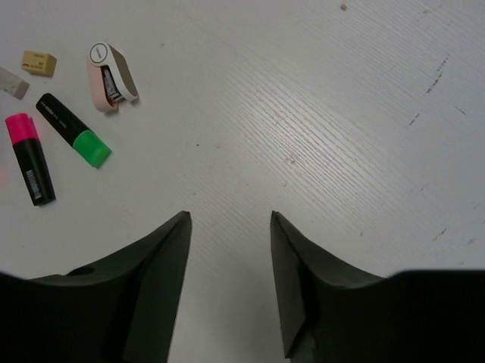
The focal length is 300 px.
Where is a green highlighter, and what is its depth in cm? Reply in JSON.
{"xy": [83, 140], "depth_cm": 31.0}
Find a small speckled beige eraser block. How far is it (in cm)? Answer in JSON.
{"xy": [38, 63], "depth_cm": 33.1}
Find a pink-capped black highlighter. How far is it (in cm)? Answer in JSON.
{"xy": [23, 131], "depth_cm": 32.7}
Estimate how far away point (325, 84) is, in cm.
28.2
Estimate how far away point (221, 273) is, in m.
0.29
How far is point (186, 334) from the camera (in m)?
0.29
